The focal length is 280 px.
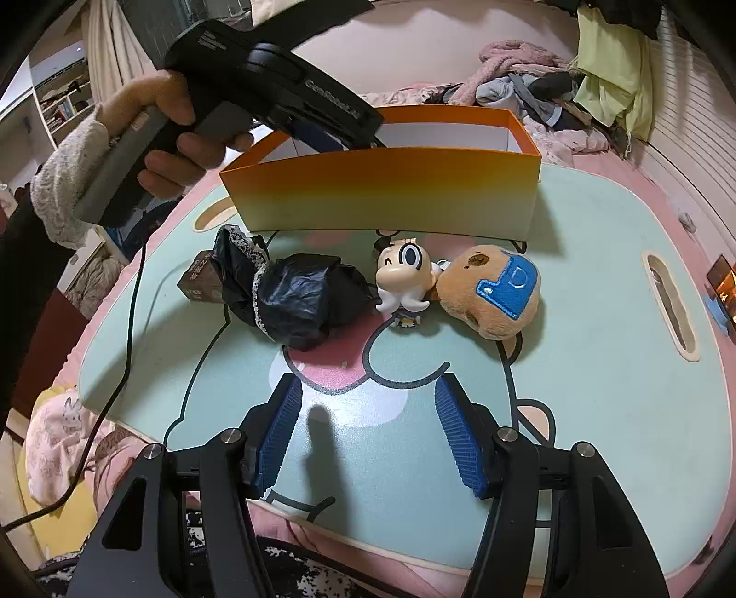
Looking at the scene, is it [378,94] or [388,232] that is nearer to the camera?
[388,232]

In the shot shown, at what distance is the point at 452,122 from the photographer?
22.6 cm

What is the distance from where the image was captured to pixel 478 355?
0.436 ft

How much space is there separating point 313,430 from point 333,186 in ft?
0.515

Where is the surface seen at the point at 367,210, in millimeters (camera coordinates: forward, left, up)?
(195, -1, 71)

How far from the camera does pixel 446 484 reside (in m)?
0.099

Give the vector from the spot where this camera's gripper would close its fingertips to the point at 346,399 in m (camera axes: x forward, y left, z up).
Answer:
(0.003, 0.011, -0.007)

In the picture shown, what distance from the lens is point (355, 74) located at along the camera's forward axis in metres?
1.030

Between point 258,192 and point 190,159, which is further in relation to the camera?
point 258,192

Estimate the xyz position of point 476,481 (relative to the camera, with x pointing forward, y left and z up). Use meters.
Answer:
(0.065, -0.031, -0.049)

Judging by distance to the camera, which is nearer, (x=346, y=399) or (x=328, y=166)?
(x=346, y=399)

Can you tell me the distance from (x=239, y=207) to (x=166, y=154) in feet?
0.372

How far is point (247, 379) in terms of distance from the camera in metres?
0.149

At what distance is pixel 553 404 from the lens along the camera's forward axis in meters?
0.108

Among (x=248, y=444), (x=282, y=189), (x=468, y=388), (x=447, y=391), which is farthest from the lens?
(x=282, y=189)

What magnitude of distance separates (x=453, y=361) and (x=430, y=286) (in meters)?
0.039

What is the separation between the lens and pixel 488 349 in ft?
0.438

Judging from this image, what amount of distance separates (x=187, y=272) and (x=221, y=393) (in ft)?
0.369

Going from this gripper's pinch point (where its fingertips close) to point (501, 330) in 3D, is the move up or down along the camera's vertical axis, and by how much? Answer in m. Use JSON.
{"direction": "up", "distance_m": 0.027}

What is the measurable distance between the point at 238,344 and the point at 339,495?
0.111 meters

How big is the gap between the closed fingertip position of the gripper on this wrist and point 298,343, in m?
0.043

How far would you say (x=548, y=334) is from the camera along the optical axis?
13.0cm

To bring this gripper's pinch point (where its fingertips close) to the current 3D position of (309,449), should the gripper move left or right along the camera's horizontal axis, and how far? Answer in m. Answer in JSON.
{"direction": "left", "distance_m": 0.028}

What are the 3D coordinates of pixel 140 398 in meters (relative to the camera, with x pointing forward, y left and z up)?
(0.153, 0.168, -0.067)

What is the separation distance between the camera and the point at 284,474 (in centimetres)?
11.3

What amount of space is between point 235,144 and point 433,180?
124 mm

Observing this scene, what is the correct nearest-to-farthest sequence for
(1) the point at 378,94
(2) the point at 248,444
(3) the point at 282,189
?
1. (2) the point at 248,444
2. (3) the point at 282,189
3. (1) the point at 378,94
